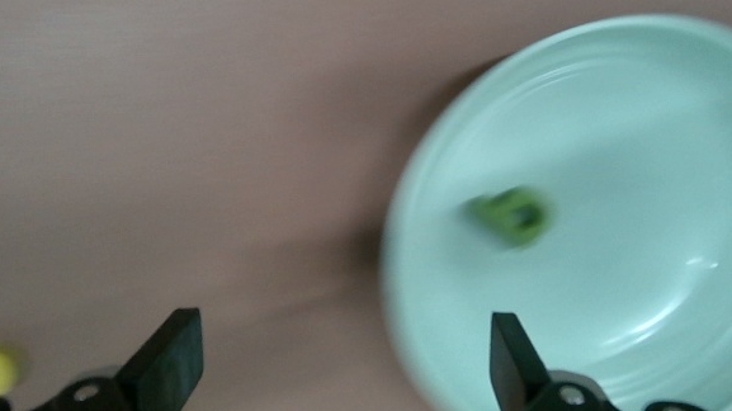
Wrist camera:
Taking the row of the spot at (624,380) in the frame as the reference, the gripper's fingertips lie above it.
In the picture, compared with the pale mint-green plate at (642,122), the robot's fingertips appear lower.
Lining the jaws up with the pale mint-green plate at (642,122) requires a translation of 12.7 cm to the right and 6.3 cm up.
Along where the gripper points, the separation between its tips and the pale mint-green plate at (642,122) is 6.1 cm.
